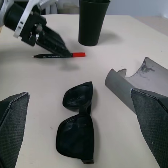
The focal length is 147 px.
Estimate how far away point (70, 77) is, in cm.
30.2
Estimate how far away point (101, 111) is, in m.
0.24
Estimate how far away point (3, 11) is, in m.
0.27
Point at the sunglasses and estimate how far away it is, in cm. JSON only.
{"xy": [76, 122], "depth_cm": 19.8}
